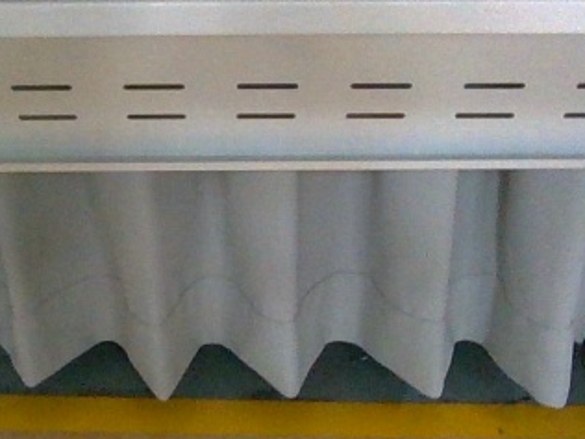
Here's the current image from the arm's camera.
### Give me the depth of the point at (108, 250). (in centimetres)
About 76.7 centimetres.

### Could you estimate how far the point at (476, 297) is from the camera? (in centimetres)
About 80.0 centimetres.

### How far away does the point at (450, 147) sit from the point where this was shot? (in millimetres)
About 665 millimetres.

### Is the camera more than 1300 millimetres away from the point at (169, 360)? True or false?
False.

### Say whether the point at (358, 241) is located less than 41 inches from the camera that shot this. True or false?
True.

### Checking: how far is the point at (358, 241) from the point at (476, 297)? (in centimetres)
About 13.3 centimetres.

